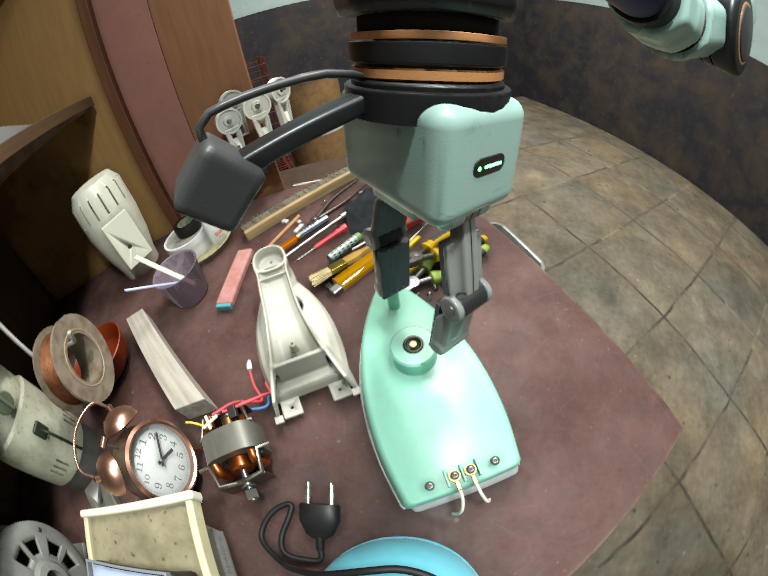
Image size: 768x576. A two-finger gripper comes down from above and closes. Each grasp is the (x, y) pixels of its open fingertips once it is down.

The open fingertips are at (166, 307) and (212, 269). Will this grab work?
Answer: Yes

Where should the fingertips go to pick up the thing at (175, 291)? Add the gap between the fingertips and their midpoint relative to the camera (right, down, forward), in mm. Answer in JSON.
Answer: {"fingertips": [[170, 310], [212, 274]], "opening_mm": 76, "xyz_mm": [-257, 6, 369]}

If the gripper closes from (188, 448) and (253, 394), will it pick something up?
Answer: No

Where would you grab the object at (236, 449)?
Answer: [[201, 445], [286, 449]]

